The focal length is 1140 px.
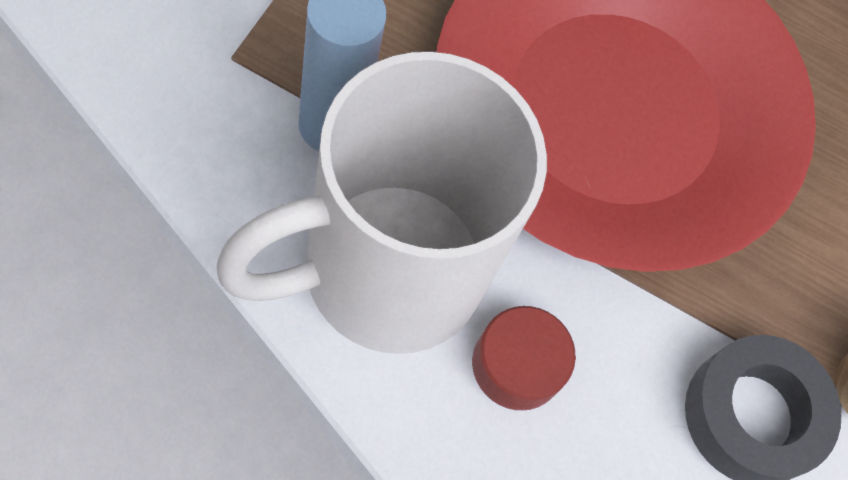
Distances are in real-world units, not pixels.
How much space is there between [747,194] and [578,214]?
2.88 inches

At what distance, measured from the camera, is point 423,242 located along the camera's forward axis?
18.08 inches

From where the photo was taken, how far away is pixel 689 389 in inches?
17.73

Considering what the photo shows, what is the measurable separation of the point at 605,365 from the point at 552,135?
0.10 m

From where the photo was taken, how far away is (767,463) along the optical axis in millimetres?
427

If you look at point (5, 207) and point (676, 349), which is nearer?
point (676, 349)

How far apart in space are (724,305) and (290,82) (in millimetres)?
203

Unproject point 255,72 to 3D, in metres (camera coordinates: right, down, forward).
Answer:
(-0.071, -0.071, 0.480)

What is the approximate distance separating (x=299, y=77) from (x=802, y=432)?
0.25 m

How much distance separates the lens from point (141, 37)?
1.575ft

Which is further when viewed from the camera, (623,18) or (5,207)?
(5,207)

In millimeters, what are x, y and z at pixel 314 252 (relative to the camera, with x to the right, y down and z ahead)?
(-40, 5, 412)

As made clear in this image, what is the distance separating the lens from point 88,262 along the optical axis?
1328mm

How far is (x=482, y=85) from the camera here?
0.38m

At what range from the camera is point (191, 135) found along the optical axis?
0.47 meters

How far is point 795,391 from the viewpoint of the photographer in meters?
0.45

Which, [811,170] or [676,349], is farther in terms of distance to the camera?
[811,170]
